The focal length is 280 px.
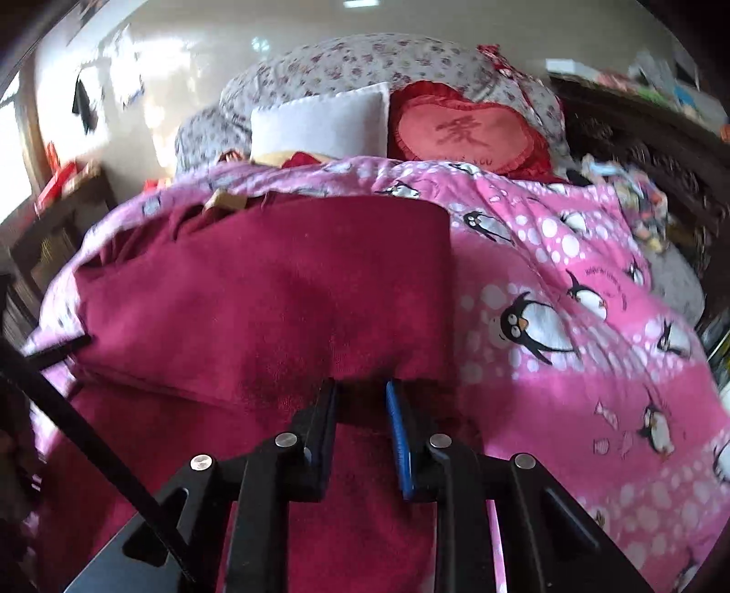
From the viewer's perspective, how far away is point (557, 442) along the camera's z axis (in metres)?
0.10

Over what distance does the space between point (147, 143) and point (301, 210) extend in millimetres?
1599

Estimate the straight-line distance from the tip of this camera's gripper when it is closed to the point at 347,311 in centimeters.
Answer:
3.8

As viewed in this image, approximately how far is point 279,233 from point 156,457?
0.511 feet

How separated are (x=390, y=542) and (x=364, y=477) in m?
0.03

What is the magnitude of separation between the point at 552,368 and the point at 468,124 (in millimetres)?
640

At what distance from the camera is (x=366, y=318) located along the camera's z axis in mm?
132

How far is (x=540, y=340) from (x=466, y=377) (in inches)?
1.99

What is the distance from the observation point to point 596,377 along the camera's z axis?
0.12 metres

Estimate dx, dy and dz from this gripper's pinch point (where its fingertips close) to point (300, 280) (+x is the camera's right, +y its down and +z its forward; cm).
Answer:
(-3.2, -5.4, 1.4)

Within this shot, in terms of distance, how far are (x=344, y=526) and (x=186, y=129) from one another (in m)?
1.13

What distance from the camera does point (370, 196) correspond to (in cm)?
17.4

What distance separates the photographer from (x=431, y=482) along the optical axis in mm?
64

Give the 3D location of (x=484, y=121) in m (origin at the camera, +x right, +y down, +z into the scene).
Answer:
(0.299, -0.462, 0.506)

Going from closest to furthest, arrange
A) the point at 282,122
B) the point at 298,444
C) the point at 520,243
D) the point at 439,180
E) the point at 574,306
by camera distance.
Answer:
the point at 298,444, the point at 574,306, the point at 520,243, the point at 439,180, the point at 282,122

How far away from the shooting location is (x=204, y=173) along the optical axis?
407 millimetres

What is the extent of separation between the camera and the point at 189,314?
0.15 m

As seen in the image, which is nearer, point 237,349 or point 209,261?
point 237,349

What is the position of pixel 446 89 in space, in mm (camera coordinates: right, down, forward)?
(239, -619, 560)

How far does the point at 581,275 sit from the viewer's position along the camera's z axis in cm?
19.4

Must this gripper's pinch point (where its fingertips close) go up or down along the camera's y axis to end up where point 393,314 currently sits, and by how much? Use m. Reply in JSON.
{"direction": "up", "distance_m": 0.036}

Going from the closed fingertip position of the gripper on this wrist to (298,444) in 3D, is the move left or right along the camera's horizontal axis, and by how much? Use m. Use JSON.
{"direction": "left", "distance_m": 0.019}

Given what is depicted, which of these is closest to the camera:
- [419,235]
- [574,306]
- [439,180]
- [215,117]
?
[419,235]

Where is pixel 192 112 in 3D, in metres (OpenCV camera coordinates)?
(-0.766, -0.916, 0.856)

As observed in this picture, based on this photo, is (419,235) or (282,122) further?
(282,122)

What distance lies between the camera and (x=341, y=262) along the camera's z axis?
0.474ft

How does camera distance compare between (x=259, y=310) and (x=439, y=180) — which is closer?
(x=259, y=310)
